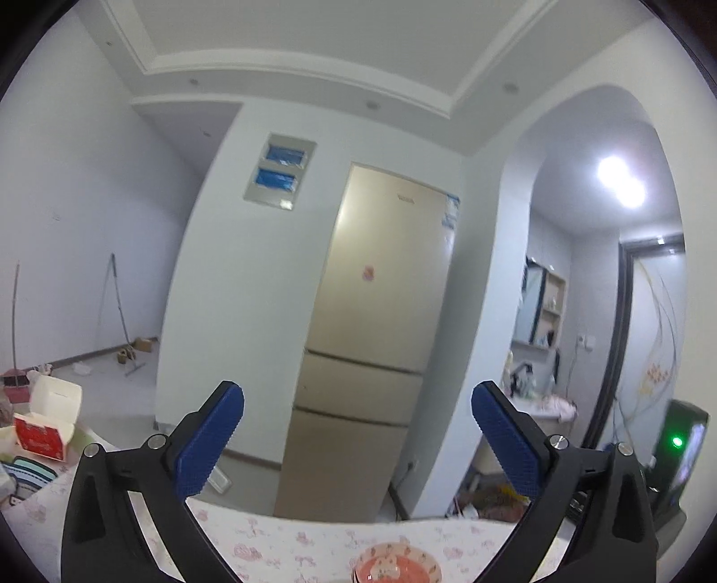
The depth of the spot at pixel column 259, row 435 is 60.3 in.
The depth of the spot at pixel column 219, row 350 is 58.7 in.
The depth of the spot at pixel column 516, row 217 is 51.2 in.
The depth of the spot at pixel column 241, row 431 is 59.5 in.
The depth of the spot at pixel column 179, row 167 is 99.5 in.
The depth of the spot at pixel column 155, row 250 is 103.0 in.
